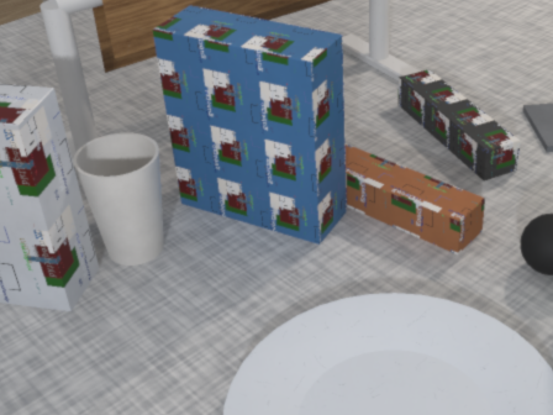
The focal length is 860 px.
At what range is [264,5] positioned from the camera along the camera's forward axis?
3.234 feet

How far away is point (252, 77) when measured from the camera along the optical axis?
0.772 meters

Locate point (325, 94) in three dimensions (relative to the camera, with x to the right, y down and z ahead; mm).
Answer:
(44, -102, 771)

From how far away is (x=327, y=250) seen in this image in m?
0.840

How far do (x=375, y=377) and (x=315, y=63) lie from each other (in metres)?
0.270

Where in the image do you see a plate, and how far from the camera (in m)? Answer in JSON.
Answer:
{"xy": [396, 411], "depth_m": 0.664}

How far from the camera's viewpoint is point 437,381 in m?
0.687

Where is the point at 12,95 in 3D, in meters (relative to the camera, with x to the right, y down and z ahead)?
(-0.214, -0.091, 0.718)

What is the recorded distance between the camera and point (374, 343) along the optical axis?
723 millimetres

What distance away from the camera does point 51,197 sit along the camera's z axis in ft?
2.424

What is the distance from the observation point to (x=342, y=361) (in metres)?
0.713

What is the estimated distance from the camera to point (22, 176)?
0.709m
